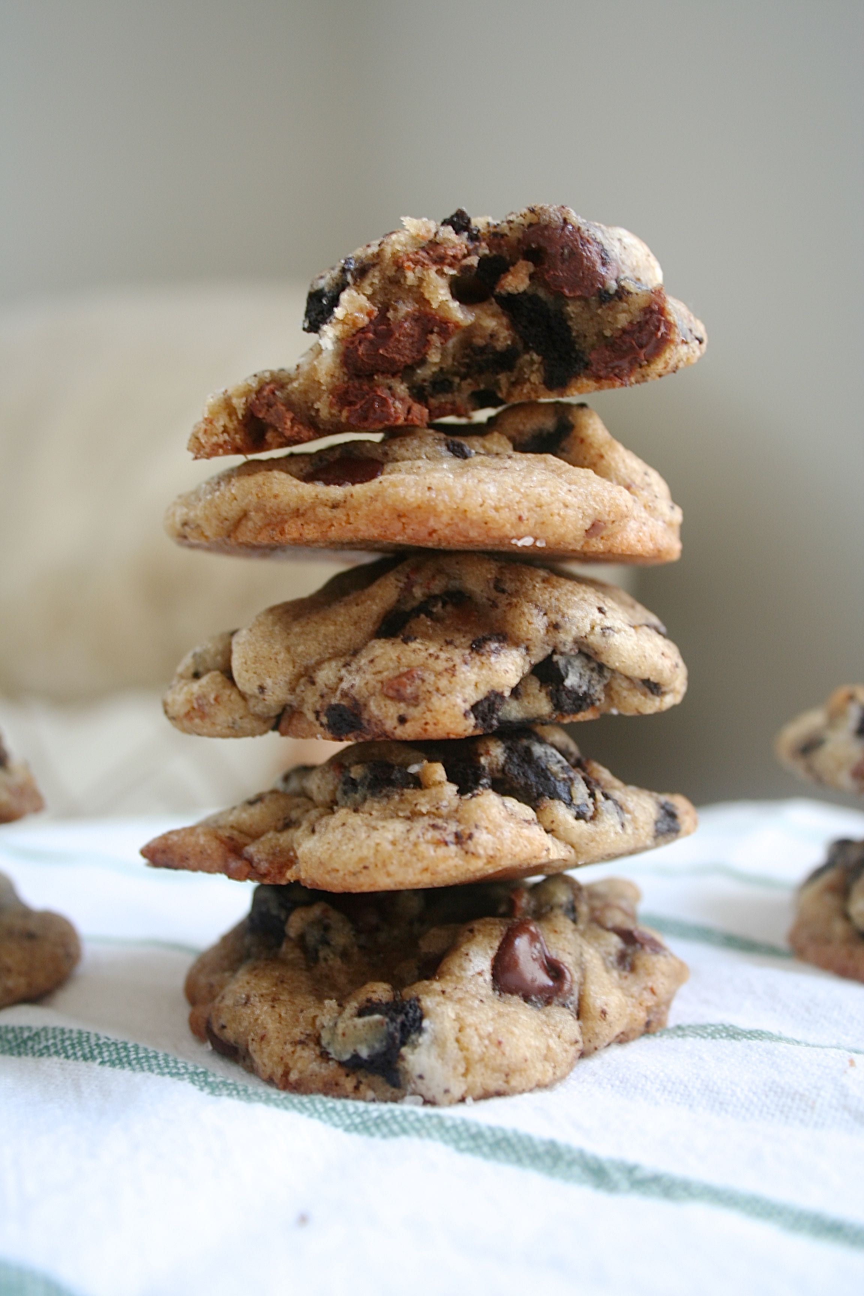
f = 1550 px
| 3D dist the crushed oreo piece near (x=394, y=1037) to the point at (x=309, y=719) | 4.5cm |
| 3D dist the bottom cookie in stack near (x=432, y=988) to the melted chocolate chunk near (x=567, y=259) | 9.9cm |
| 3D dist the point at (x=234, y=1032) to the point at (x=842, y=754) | 13.0cm |
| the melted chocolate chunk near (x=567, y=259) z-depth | 20.7cm |
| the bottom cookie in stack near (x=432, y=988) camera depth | 20.7cm |
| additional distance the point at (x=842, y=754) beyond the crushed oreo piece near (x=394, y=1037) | 8.4cm |
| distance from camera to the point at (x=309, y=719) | 21.6cm |
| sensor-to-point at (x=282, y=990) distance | 21.9cm |
